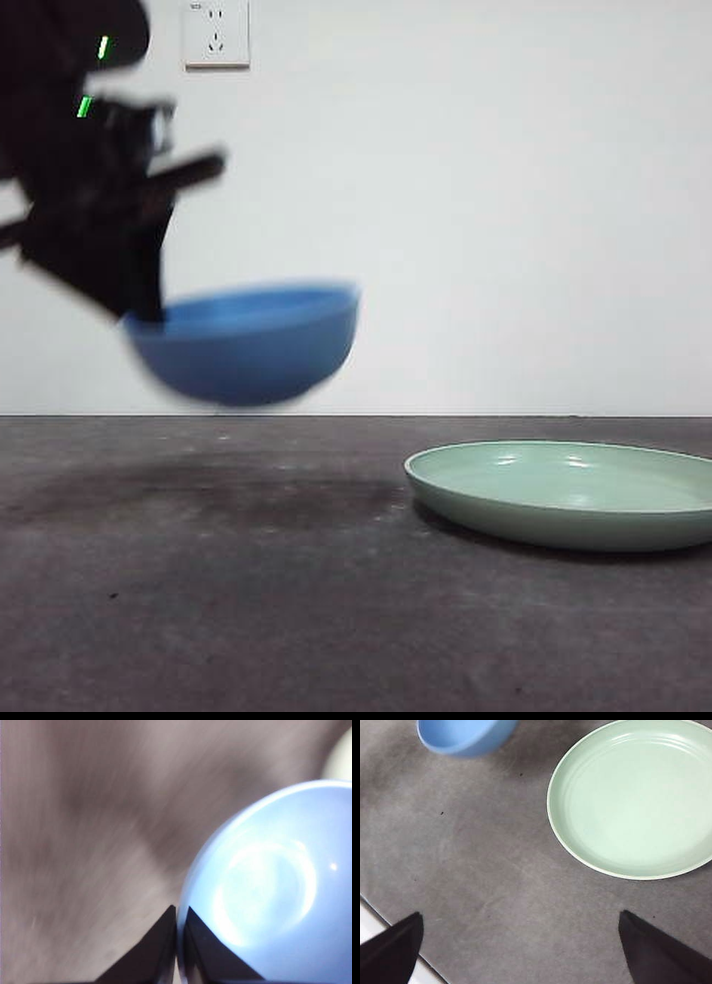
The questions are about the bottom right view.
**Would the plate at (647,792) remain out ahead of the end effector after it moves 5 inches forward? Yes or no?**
yes

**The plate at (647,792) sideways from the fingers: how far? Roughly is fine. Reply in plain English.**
Laterally, the plate at (647,792) lies away from the gripper tips by 6 inches to the right.

